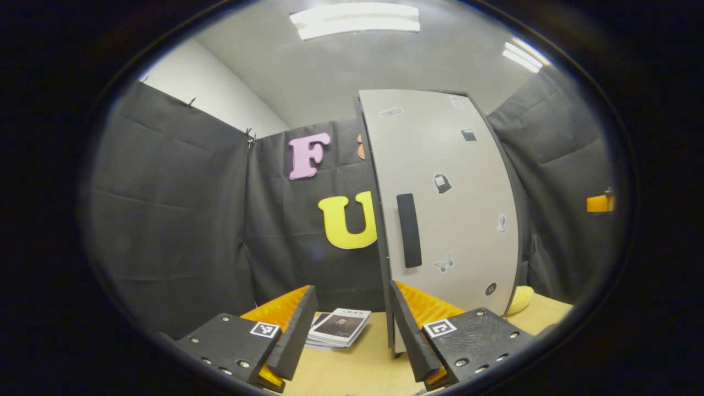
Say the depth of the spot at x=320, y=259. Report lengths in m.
roughly 0.929 metres

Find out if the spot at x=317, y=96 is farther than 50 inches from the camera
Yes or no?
yes

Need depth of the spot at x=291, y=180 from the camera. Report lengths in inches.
roughly 42.6 inches

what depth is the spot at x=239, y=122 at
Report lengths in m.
roughly 1.493 metres

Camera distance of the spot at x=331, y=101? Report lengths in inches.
roughly 90.2 inches

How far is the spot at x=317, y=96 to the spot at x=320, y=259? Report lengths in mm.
roughly 2466 millimetres

